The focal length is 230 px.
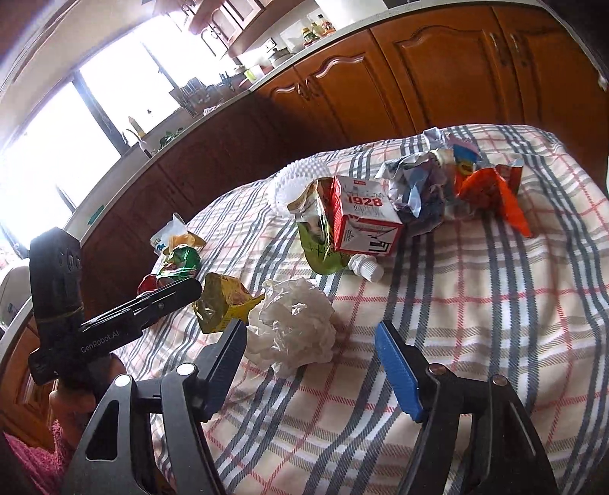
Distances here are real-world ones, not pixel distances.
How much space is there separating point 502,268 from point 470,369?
0.247 feet

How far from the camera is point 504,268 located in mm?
121

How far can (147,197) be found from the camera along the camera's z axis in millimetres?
1022

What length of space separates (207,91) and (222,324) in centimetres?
180.1

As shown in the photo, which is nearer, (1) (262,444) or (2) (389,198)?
(1) (262,444)

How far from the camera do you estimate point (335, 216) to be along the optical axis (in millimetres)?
201

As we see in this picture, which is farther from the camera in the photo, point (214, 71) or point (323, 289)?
point (214, 71)

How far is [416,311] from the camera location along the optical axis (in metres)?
0.145

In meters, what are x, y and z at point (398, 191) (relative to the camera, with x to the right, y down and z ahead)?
(0.074, -0.057, 0.179)

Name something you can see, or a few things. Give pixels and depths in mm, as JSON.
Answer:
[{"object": "crumpled tissue", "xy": [293, 328], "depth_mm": 140}, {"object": "checked bench", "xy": [476, 305], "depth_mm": 121}]

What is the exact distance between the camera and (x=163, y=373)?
235 millimetres

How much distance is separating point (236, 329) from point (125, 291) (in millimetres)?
1427

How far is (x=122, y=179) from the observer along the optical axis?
1.186 meters

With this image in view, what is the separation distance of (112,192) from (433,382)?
1864 millimetres

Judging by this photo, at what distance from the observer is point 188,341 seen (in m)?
0.257

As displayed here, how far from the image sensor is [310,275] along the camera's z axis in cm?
22.3

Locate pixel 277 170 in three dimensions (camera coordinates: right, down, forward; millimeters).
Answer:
(-203, -581, 1422)
